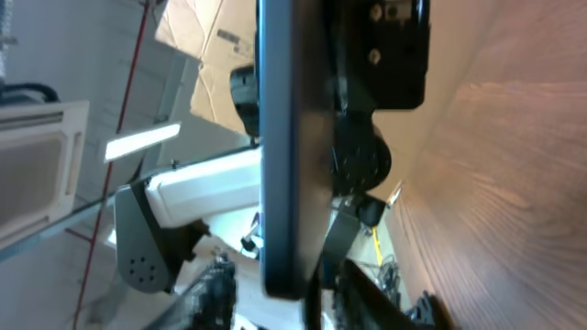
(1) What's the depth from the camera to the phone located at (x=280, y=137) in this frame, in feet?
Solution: 0.2 feet
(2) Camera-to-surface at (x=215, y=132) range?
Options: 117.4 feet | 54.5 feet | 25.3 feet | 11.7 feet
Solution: 11.7 feet
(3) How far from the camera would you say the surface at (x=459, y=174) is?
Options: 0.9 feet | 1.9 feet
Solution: 1.9 feet
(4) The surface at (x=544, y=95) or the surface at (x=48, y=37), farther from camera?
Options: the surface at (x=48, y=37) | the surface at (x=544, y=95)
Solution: the surface at (x=48, y=37)
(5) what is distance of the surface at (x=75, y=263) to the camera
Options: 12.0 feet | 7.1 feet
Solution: 12.0 feet
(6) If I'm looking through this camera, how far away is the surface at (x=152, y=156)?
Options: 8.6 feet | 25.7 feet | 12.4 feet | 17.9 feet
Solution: 12.4 feet
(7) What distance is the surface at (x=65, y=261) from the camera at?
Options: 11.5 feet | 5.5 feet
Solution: 11.5 feet
